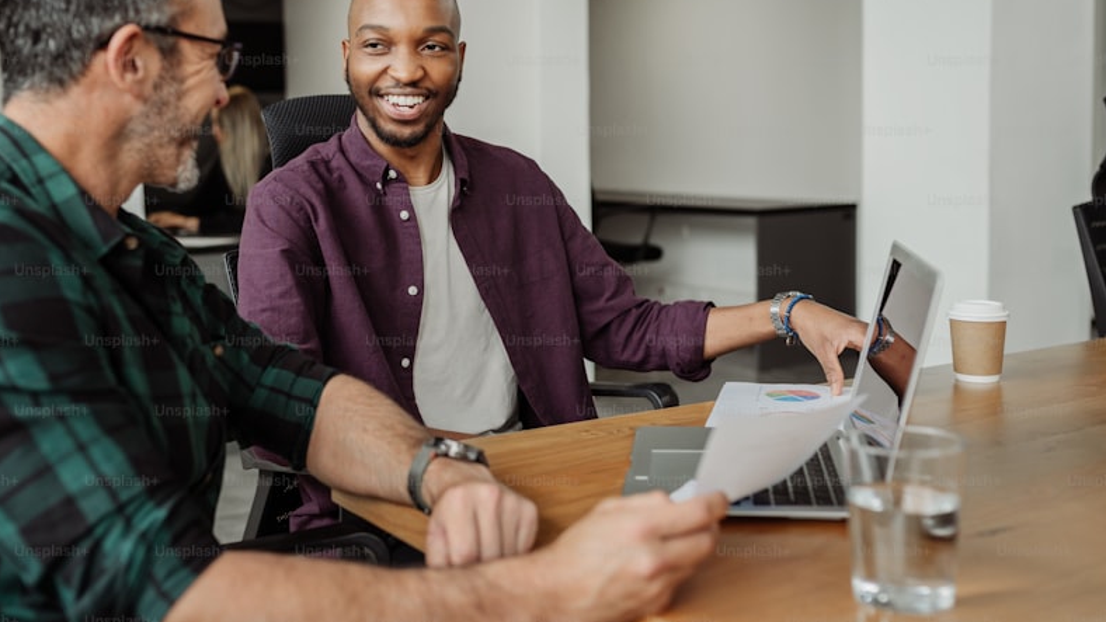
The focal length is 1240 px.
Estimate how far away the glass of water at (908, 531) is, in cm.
98.1
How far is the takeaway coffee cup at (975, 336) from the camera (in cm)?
187.7
